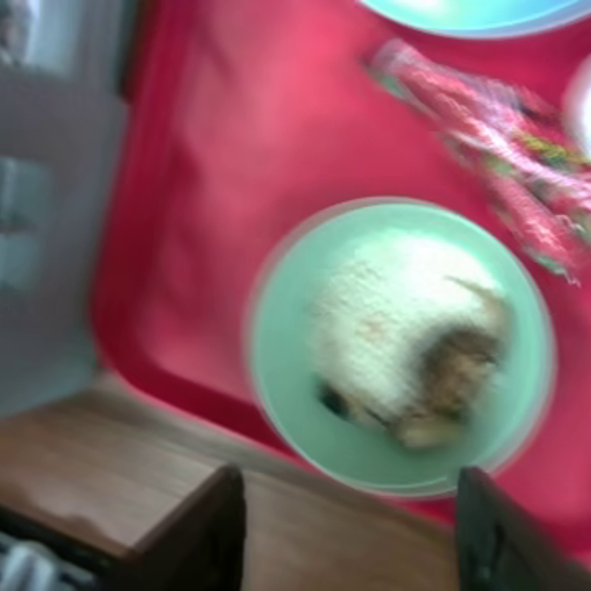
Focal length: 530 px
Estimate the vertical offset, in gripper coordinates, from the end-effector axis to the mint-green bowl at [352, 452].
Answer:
Shift 9.5 centimetres down.
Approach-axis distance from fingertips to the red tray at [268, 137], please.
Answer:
About 19.7 centimetres along the axis.
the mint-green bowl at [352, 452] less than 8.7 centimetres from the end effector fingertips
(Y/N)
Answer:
N
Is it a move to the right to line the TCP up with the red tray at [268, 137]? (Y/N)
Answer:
N
